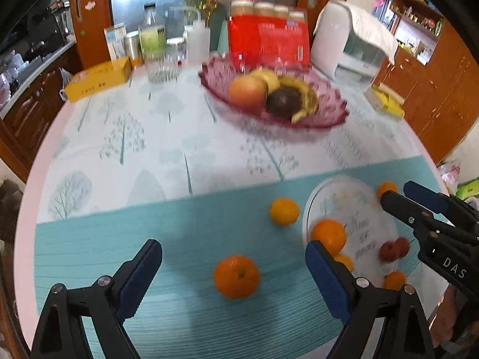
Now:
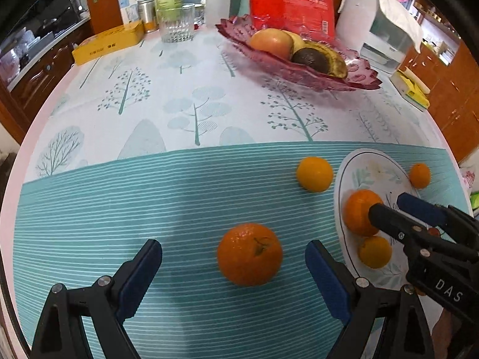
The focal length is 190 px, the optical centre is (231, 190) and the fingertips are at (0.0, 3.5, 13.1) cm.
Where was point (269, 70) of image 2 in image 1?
[246, 115]
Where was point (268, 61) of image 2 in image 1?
[245, 113]
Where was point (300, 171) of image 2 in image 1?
[271, 211]
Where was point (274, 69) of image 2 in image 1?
[251, 116]
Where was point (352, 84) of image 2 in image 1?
[321, 120]
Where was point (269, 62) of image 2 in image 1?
[246, 113]
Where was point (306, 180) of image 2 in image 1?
[277, 218]
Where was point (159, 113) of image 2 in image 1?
[156, 164]
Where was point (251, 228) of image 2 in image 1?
[235, 260]
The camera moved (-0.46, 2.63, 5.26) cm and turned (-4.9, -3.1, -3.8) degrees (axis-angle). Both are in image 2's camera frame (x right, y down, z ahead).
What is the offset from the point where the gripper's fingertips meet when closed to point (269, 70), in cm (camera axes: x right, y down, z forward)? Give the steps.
Match in image 1: (246, 115)
Lens distortion: too large to triangulate
Depth ≈ 21.9 cm
Right of the camera ≈ 5.2 cm
Down from the camera ≈ -16.4 cm
From the fingertips = (right, down, depth) − fingertips = (5.2, -16.4, 21.9) − (0.0, 3.5, 13.1) = (5.2, -19.9, 8.8) cm
Between the fingers? no
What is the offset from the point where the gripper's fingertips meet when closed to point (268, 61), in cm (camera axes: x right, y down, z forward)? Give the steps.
Match in image 1: (245, 113)
Lens distortion: too large to triangulate
Depth ≈ 17.8 cm
Right of the camera ≈ 4.3 cm
Down from the camera ≈ -14.8 cm
From the fingertips = (right, down, depth) − fingertips = (4.3, -14.8, 17.8) − (0.0, 3.5, 13.1) = (4.3, -18.3, 4.7) cm
Between the fingers? no
